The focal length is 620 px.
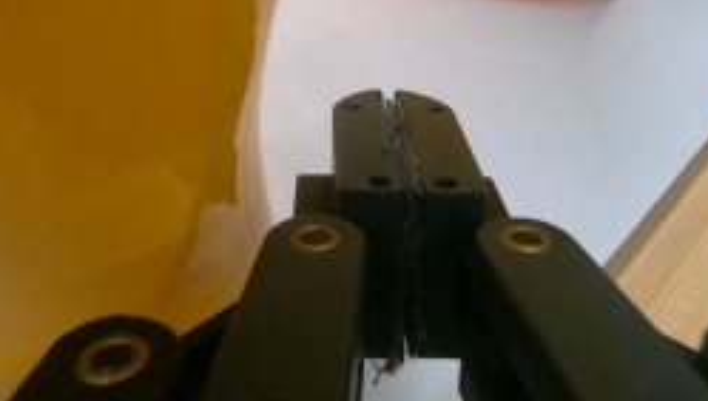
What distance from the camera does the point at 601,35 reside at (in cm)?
20.0

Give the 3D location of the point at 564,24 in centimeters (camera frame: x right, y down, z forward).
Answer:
(6.9, -5.8, 20.0)

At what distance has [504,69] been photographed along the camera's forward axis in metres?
0.184

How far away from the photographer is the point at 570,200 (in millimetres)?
162

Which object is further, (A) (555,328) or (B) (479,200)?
(B) (479,200)

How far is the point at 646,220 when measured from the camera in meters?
0.169

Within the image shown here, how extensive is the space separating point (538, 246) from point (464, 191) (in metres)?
0.013

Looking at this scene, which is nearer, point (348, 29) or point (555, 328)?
point (555, 328)

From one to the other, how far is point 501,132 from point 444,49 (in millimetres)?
33

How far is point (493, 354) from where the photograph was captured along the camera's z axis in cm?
7.8

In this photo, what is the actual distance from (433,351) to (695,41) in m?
0.174

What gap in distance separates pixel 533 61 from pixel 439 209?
12.0 centimetres

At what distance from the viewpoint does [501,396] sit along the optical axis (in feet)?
0.253

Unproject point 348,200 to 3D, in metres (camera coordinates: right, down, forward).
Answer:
(-0.001, 0.000, 0.086)

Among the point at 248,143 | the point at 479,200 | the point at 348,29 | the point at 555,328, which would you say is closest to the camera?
the point at 555,328

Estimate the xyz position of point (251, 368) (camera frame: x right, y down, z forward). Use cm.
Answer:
(-0.9, 1.5, 5.8)

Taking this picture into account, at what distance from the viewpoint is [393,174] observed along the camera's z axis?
8.9 centimetres

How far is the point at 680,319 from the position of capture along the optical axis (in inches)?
6.64

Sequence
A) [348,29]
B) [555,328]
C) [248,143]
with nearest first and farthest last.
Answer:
[555,328] < [248,143] < [348,29]

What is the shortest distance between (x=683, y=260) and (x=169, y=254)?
0.143 meters

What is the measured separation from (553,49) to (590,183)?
0.164 ft

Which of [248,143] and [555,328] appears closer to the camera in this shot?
[555,328]

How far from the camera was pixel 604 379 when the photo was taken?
0.056 m
